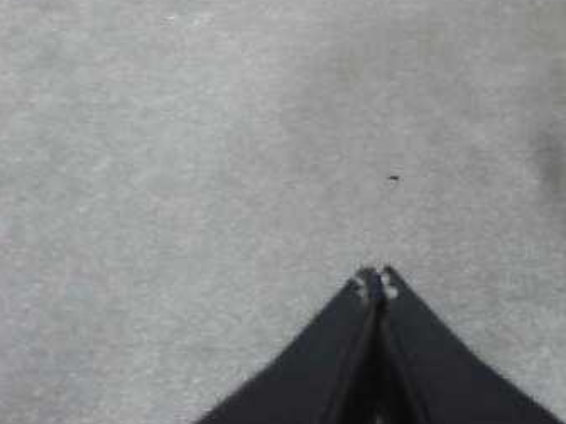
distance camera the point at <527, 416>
8.3 cm, roughly.
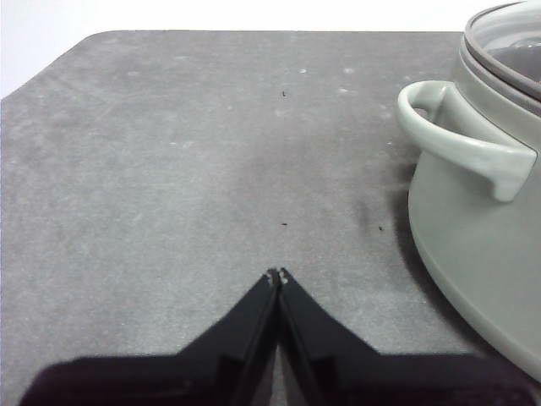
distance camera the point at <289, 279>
11.7 cm, roughly.
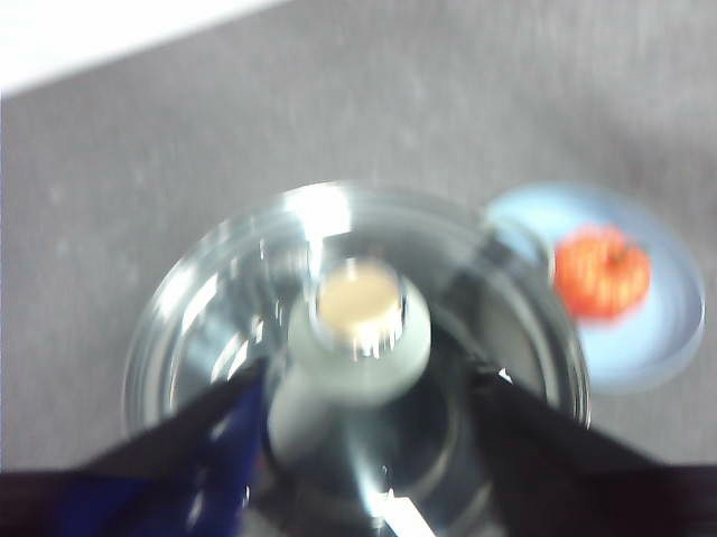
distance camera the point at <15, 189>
52.2 cm, roughly.
